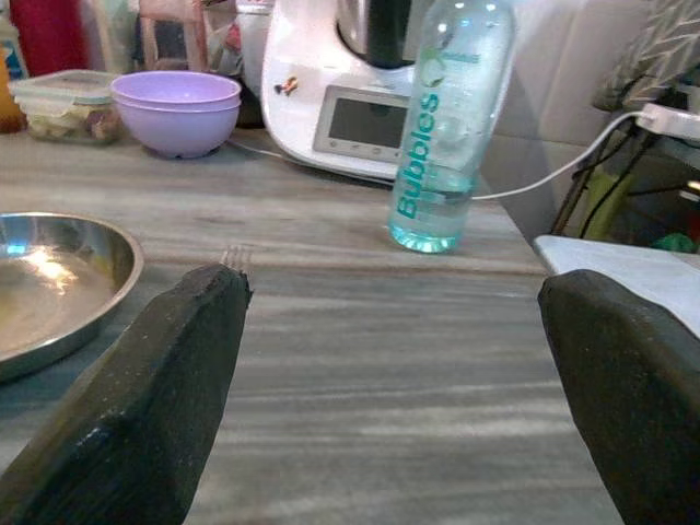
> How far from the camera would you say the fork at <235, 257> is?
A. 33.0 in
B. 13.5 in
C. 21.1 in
B. 13.5 in
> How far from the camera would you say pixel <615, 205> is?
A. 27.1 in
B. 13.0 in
A. 27.1 in
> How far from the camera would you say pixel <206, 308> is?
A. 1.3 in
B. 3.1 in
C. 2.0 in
B. 3.1 in
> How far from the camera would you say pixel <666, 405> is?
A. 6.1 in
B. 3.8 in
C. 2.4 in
C. 2.4 in
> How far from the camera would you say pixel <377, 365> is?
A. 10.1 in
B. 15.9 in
A. 10.1 in
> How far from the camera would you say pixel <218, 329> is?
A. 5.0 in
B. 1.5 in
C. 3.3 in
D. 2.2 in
C. 3.3 in
